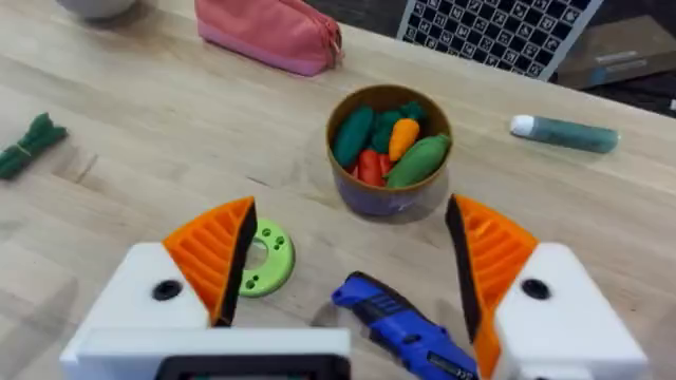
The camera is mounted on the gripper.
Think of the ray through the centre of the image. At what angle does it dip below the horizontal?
63 degrees
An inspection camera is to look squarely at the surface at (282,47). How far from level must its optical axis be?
20 degrees
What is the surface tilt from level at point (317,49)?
79 degrees
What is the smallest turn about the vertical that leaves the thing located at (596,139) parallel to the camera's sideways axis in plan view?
14 degrees
